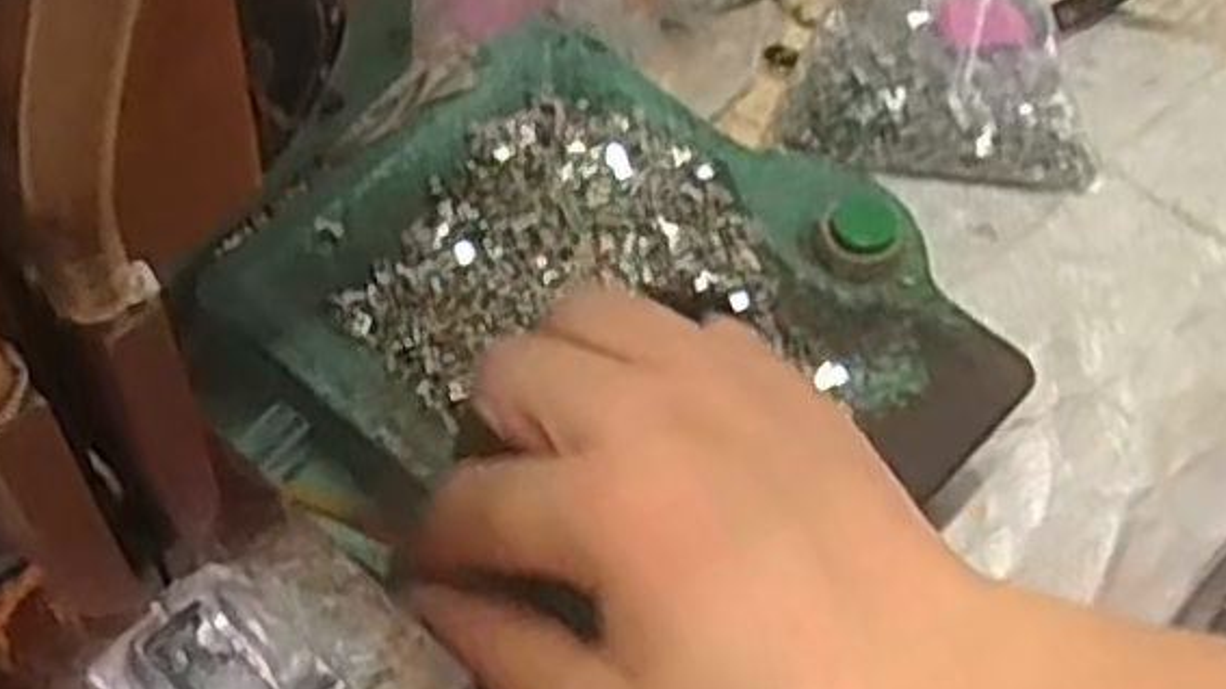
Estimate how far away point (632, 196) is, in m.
0.406
